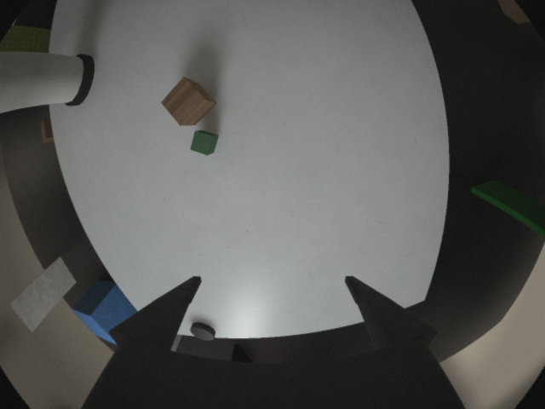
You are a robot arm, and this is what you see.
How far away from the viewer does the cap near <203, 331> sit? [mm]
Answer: approx. 328 mm
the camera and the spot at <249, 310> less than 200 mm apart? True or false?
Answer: false
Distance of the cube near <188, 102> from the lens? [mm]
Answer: approx. 157 mm
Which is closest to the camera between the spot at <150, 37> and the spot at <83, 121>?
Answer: the spot at <150, 37>
